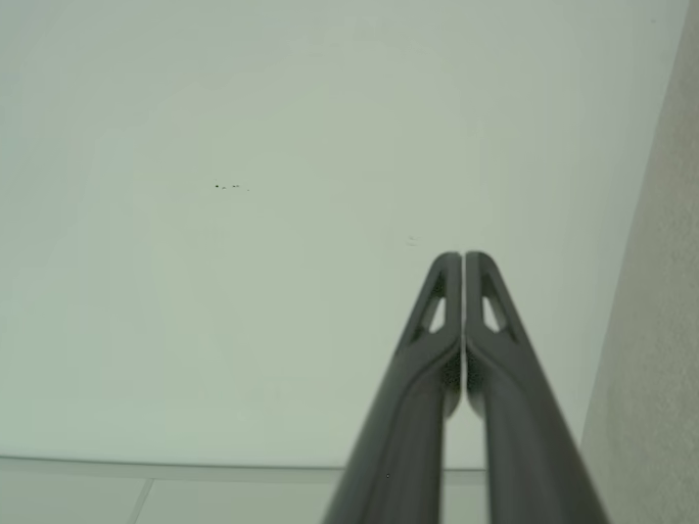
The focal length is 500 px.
[request] How far away does the spot at pixel (74, 108) sit from the point where this was shot (centimeters)?
[reply] 66.9cm
[request] Now find how far the spot at pixel (365, 54) is from the spot at pixel (74, 108). I need it in centimeters.
[reply] 35.8cm
[request] Where along the depth axis is the spot at pixel (238, 69), counting from the camera (centimeters)?
[reply] 64.1cm
[request] Depth of the spot at pixel (654, 361) from the viewer (centimeters)?
[reply] 33.7cm
